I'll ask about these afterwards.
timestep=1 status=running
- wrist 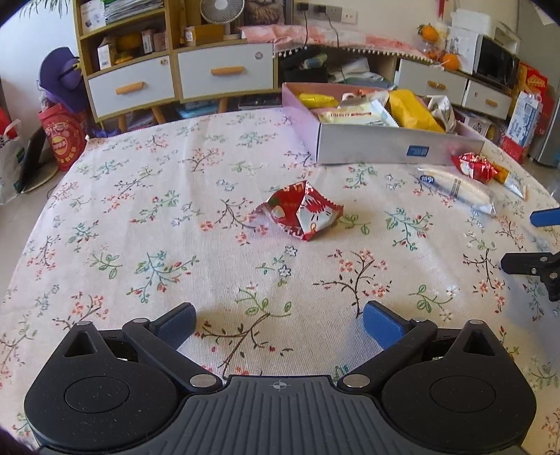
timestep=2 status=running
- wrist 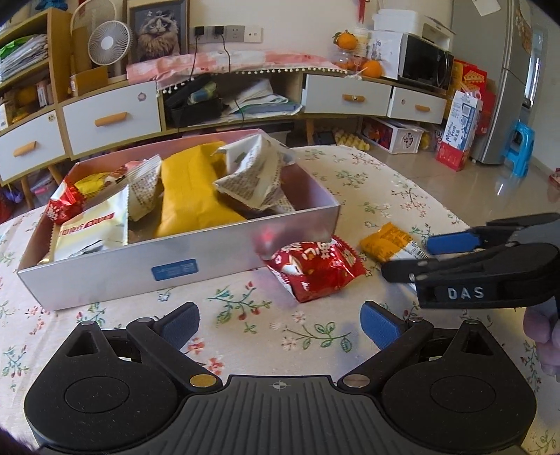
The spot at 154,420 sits four centimetres from the camera.
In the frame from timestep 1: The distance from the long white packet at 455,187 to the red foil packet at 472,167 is seven centimetres.
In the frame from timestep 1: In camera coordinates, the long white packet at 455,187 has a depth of twenty-two centimetres.
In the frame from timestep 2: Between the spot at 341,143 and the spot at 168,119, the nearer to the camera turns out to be the spot at 168,119.
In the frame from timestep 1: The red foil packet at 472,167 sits twenty-five centimetres from the camera.
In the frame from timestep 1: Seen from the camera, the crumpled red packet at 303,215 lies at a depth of eighteen centimetres.
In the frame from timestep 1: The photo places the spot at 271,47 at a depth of seventy-nine centimetres.
